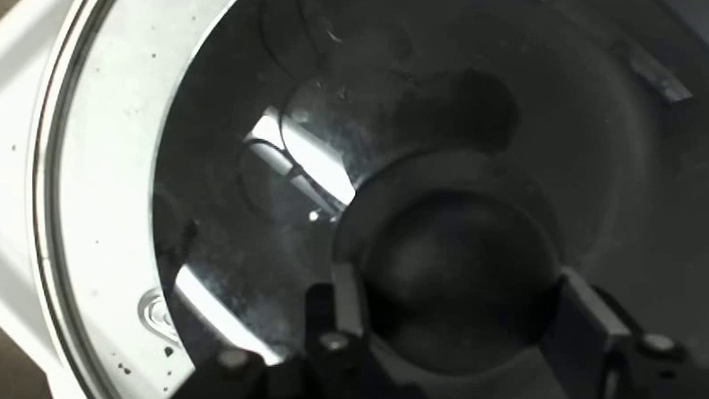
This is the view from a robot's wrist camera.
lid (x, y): (257, 205)
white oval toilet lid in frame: 0.
